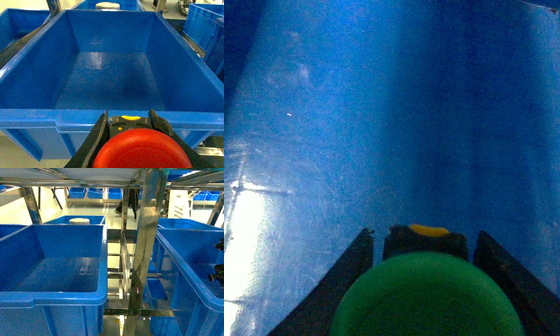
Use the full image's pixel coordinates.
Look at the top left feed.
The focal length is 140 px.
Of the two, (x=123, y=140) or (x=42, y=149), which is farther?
(x=42, y=149)

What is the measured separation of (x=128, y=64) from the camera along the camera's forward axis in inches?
22.15

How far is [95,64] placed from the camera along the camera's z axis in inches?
21.88

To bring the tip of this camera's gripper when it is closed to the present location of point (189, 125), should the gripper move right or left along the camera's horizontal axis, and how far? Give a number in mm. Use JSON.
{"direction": "right", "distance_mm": 76}

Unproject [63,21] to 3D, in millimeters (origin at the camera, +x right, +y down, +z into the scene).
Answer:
(-175, -223, 479)

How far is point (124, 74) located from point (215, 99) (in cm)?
33.1

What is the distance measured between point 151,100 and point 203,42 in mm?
523

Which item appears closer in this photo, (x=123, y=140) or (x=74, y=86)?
(x=123, y=140)

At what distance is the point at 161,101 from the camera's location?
1.384 feet

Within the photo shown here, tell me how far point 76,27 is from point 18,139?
477mm

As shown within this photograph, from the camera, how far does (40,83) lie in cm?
32.3

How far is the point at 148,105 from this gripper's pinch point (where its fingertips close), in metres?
0.325

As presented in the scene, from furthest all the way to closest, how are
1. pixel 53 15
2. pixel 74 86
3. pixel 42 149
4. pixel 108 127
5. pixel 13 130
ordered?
1. pixel 53 15
2. pixel 74 86
3. pixel 42 149
4. pixel 13 130
5. pixel 108 127

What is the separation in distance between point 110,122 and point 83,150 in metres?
0.028

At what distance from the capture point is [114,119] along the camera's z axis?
89mm

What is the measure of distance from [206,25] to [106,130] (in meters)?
0.836

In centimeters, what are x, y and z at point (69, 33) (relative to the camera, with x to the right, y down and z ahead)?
(-17.0, -20.0, 52.4)

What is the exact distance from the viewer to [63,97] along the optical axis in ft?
1.392

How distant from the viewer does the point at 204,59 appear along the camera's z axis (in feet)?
1.899

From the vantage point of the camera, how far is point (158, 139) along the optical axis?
6.3 centimetres

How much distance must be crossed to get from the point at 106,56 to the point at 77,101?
262 millimetres

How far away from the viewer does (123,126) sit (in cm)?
8.4

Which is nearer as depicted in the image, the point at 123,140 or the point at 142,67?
the point at 123,140

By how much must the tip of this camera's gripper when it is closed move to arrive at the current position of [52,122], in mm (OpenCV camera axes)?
(-77, 15, 53)

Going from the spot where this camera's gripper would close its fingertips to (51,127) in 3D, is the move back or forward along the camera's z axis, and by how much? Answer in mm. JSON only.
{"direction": "forward", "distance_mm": 58}

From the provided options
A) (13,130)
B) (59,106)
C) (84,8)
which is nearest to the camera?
(13,130)

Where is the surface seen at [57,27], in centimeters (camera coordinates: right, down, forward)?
(-17.2, -18.0, 42.4)
